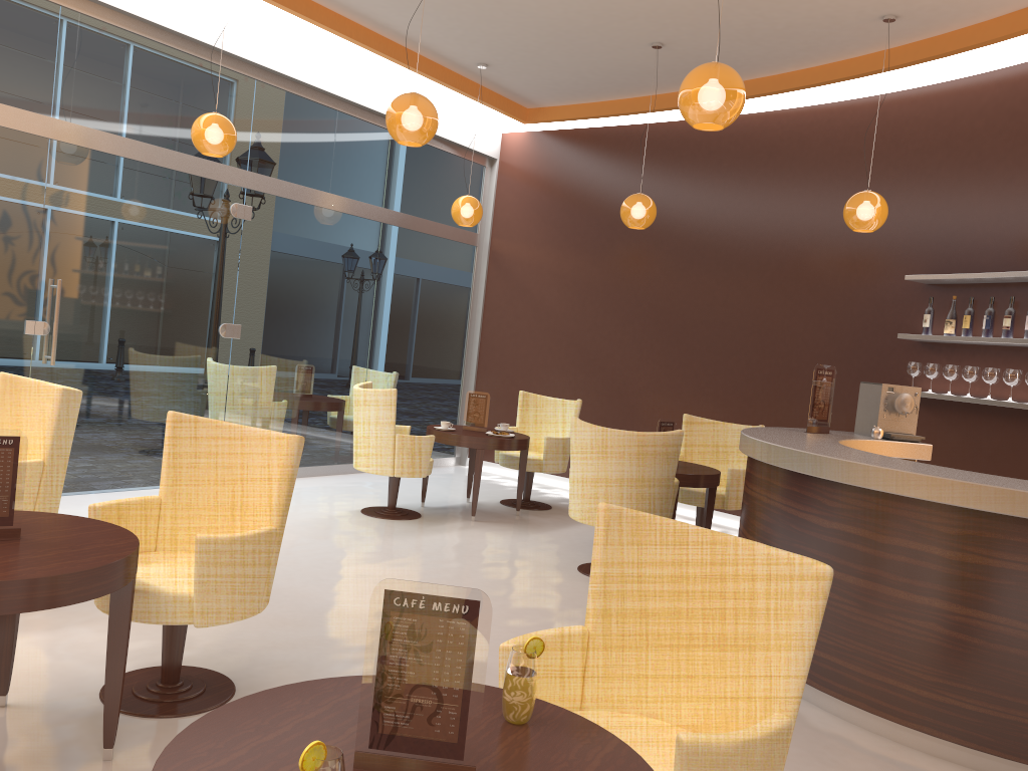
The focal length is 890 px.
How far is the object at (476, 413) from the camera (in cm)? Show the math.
Edge pixels: (479, 392), (476, 428)
Physical span: about 30.7 cm
Span in pixels = sqrt((479 - 476)^2 + (428 - 392)^2) = 36 px
Depth = focal length * physical span / span in pixels = 890 * 30.7 / 36 = 759.0 cm
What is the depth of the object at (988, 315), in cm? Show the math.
Edge pixels: (990, 297), (986, 338)
Physical span: about 28.6 cm
Span in pixels = sqrt((990 - 986)^2 + (338 - 297)^2) = 41 px
Depth = focal length * physical span / span in pixels = 890 * 28.6 / 41 = 620.8 cm
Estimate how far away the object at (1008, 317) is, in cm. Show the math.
Edge pixels: (1012, 296), (1009, 338)
Physical span: about 28.5 cm
Span in pixels = sqrt((1012 - 1009)^2 + (338 - 296)^2) = 42 px
Depth = focal length * physical span / span in pixels = 890 * 28.5 / 42 = 603.9 cm
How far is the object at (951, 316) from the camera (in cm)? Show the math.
Edge pixels: (953, 295), (952, 336)
Physical span: about 30.0 cm
Span in pixels = sqrt((953 - 952)^2 + (336 - 295)^2) = 41 px
Depth = focal length * physical span / span in pixels = 890 * 30.0 / 41 = 651.2 cm
